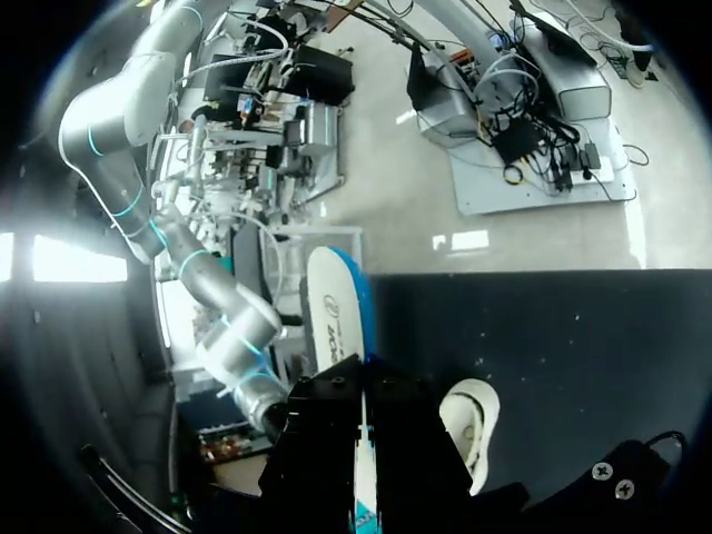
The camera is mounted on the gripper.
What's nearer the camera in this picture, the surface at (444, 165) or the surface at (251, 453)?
The surface at (444, 165).
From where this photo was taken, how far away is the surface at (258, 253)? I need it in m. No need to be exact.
1.17 meters.
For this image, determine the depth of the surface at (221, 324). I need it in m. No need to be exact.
0.33 meters.
